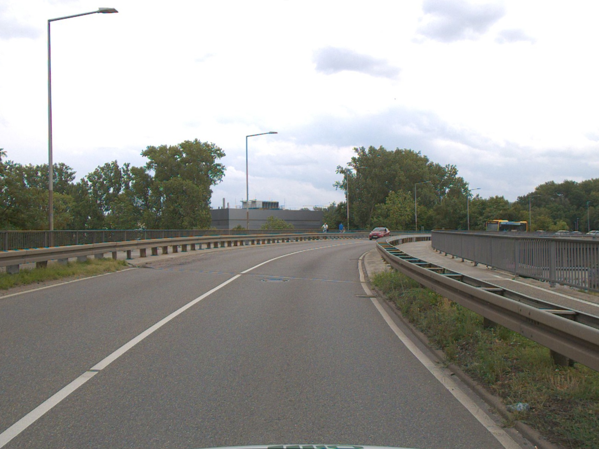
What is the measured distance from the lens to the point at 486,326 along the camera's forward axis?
26.6ft

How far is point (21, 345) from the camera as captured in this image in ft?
24.2

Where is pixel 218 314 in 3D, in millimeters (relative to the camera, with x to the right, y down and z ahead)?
(-1379, 1455, 10281)

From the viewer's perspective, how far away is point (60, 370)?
6.23 meters

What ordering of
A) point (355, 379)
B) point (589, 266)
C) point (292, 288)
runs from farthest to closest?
point (292, 288) → point (589, 266) → point (355, 379)

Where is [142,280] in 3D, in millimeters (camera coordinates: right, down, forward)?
(-4016, 1360, 15327)

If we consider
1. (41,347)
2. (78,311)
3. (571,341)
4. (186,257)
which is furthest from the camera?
(186,257)

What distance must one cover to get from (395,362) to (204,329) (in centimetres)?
305

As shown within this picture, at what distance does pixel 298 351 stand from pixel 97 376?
2444 mm

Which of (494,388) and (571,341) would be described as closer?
(571,341)

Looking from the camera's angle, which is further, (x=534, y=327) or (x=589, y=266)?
(x=589, y=266)

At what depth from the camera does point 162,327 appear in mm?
8735

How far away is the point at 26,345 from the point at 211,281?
8371 mm

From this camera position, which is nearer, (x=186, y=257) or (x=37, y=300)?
(x=37, y=300)

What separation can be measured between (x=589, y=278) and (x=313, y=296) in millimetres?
5359

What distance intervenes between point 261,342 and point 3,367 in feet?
10.4

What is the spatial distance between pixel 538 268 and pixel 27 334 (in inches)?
420

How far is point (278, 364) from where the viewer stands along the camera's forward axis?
269 inches

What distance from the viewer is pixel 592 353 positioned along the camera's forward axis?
4.76 meters

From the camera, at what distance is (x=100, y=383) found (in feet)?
18.9

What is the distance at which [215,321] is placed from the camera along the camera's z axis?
9.43 meters

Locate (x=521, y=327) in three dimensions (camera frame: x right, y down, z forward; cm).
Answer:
(221, 97, 608)

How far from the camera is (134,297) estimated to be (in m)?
12.1
